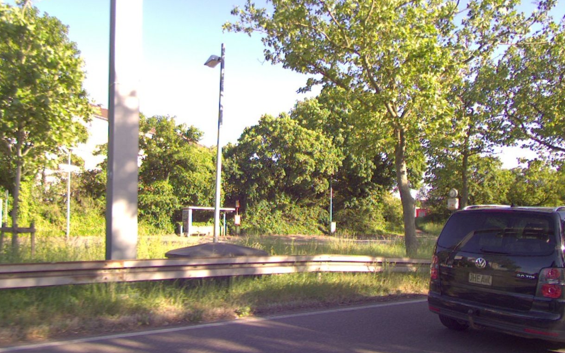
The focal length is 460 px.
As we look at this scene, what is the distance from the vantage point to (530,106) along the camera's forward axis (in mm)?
23255

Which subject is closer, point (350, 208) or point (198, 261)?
point (198, 261)

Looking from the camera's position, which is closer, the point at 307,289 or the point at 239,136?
the point at 307,289

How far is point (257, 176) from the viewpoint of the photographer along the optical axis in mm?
39916

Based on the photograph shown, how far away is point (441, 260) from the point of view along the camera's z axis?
4.74 meters

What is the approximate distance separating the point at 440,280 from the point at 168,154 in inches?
1276

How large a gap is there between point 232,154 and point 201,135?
4.33 meters

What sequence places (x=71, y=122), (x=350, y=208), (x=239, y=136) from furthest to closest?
(x=350, y=208)
(x=239, y=136)
(x=71, y=122)

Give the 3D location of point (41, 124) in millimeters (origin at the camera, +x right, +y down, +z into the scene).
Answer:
(-4824, -1008, 8819)

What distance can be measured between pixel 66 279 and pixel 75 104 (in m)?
4.95

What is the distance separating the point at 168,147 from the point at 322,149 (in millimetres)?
13951

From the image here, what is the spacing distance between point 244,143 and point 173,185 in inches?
286

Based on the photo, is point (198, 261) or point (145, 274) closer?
point (145, 274)

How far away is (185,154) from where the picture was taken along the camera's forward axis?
34573 millimetres

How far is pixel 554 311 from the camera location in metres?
4.92

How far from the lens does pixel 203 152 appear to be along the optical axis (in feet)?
130

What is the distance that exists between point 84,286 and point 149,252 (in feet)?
11.1

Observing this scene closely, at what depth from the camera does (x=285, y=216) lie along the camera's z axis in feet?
147

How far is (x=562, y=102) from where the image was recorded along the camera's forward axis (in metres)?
19.2

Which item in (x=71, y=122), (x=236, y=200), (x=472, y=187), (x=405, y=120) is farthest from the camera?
(x=472, y=187)

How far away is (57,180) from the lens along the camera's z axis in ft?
112

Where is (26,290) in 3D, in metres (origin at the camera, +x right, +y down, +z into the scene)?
(-3.58, 1.52, 5.97)

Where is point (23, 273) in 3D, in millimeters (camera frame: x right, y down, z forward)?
(-3400, 1213, 5631)
